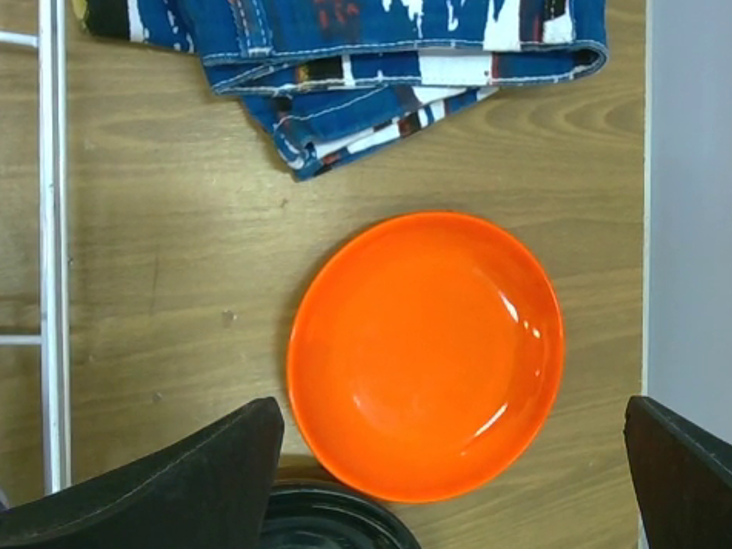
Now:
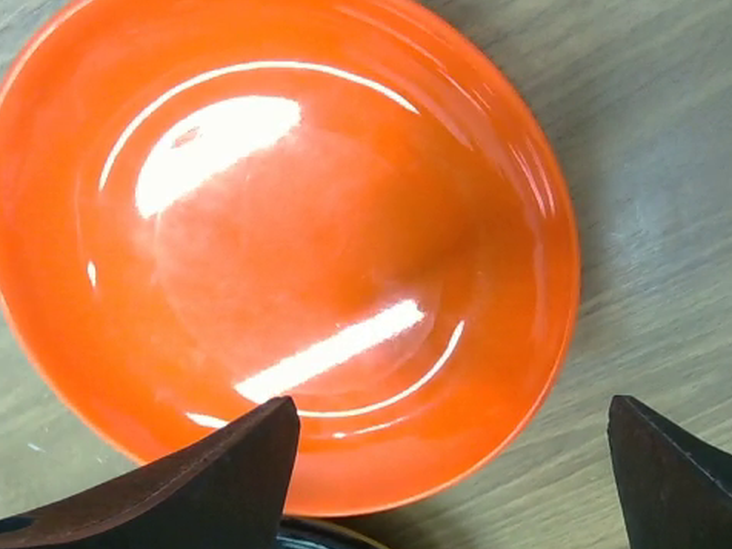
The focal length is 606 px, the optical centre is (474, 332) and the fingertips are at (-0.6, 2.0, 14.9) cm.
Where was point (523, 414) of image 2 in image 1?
[512, 458]
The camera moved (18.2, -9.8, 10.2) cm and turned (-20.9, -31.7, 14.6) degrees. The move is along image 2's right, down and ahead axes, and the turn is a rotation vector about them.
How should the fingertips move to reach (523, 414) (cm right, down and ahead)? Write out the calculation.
In image 1: (512, 458)
Lens distortion: small
Without the rotation = (512, 458) rotated by (20.9, 31.7, -14.6) degrees = (910, 165)
Shift in x = 910 − 523 = 387 px
Pixels from centre = 910 − 474 = 436 px
Depth = (focal length × move right − pixels from centre × move ahead) / shift = (606 × 18.2 − 436 × 10.2) / 387 = (11029.2 − 4447.2) / 387 = 6582 / 387 = 17.0 cm
Right of the camera = (x − centre x) × depth / focal length = (523 − 474) × 17.0 / 606 = 1.4 cm
Down from the camera = (y − centre y) × depth / focal length = (414 − 332) × 17.0 / 606 = 2.3 cm
From the fingertips = (right, down, depth) − fingertips = (1.4, 2.3, 17.0) − (-0.6, 2.0, 14.9) = (2.0, 0.3, 2.1) cm
Between the fingers? maybe
